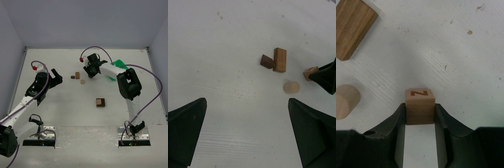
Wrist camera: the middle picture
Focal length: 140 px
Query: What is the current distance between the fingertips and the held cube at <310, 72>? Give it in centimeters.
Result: 28.5 cm
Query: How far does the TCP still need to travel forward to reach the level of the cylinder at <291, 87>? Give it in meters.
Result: 0.136 m
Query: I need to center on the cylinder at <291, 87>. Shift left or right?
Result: Right
